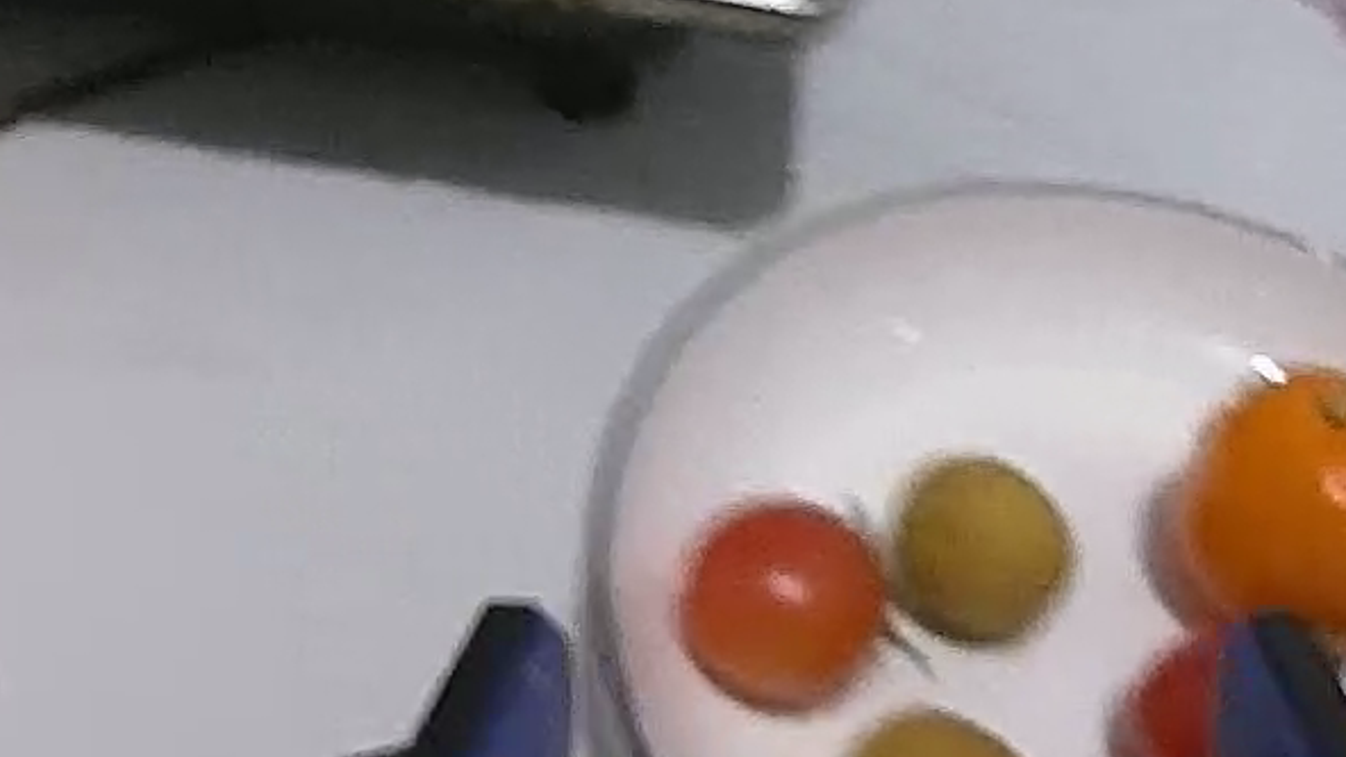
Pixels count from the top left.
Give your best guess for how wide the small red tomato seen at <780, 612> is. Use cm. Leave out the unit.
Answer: 2.7
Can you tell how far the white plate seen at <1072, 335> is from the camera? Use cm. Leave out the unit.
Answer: 25.0
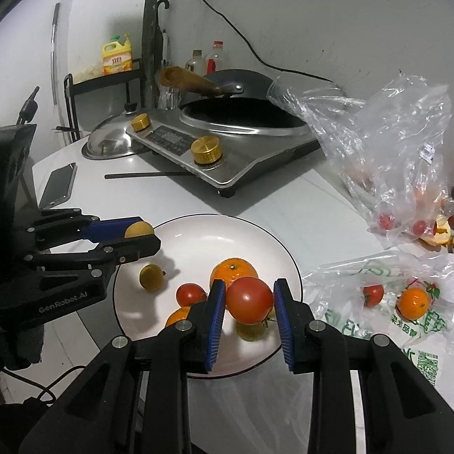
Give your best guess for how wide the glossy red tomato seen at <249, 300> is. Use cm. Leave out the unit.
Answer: 2.7
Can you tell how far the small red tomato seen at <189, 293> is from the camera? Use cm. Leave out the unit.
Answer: 17.3
